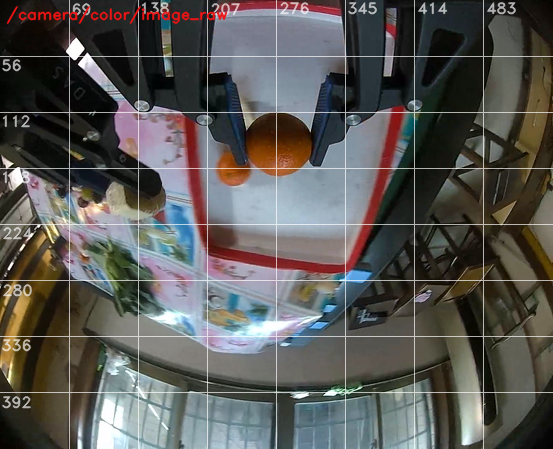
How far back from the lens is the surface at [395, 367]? It's roughly 982 millimeters from the lens.
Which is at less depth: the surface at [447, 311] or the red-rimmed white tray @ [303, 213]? The red-rimmed white tray @ [303, 213] is closest.
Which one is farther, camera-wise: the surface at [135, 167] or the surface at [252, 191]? The surface at [252, 191].
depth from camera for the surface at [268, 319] Close to 338 millimeters.
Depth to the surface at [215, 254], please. I'd say 265 millimeters.
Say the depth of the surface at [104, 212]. It's 278 millimeters away.
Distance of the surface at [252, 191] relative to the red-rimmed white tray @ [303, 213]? It's about 64 millimeters.
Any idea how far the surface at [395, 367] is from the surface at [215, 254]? Roughly 1466 millimeters.
